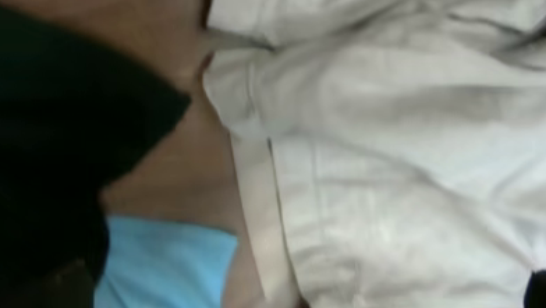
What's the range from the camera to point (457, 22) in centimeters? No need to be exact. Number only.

30

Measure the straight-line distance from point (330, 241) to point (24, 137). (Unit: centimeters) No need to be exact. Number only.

20

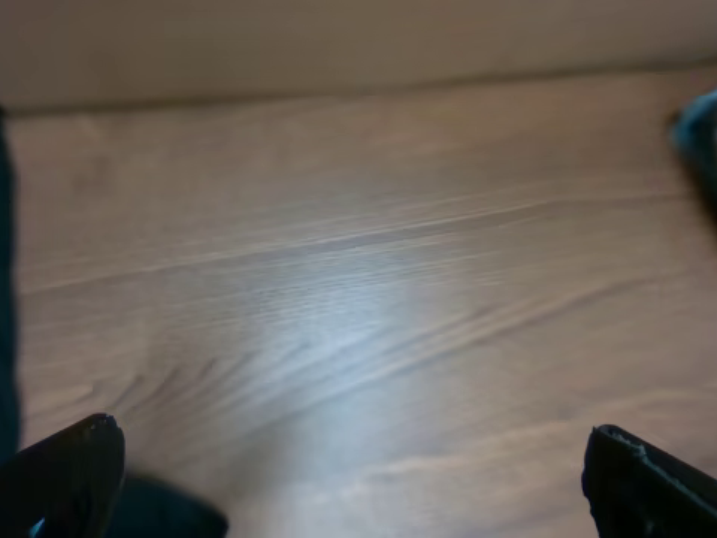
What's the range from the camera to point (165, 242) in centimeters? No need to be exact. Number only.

45

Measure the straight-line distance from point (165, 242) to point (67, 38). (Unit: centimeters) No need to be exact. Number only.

18

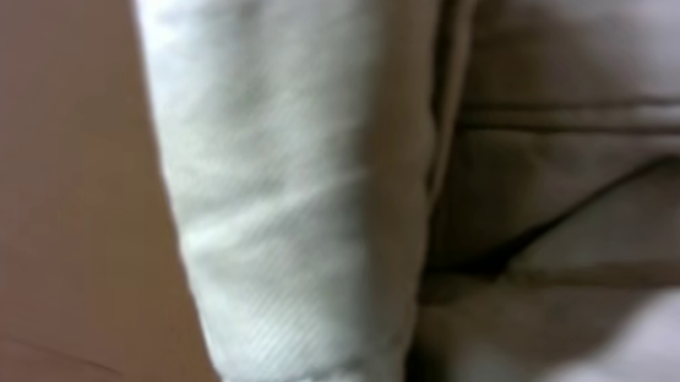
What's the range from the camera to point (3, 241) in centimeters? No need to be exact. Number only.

23

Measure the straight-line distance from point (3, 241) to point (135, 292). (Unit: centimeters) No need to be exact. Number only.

8

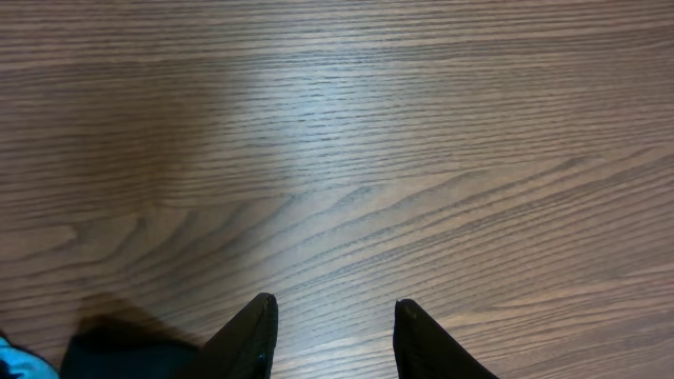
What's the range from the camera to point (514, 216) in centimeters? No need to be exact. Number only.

28

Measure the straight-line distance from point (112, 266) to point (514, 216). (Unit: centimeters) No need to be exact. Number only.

29

